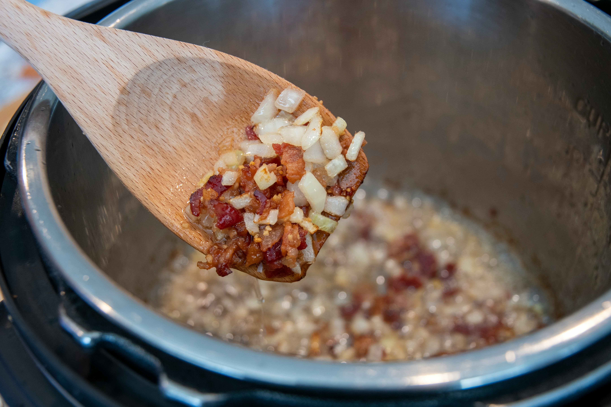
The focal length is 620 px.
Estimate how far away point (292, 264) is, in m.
0.22
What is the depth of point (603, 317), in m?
0.16
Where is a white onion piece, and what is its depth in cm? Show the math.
Location: (313, 191)
Endpoints: (303, 176), (324, 209)
Apparent size = sqrt((324 - 303)**2 + (209 - 176)**2) = 39 px
True size ~ 1.4 cm
Depth = focal length * true size / apparent size = 620 * 1.4 / 39 = 22.3 cm
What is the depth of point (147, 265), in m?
0.29
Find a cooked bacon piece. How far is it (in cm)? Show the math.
Location: (291, 160)
Endpoints: (282, 143), (300, 179)
Apparent size = sqrt((300 - 282)**2 + (179 - 143)**2) = 40 px
True size ~ 1.4 cm
Depth = focal length * true size / apparent size = 620 * 1.4 / 40 = 21.7 cm
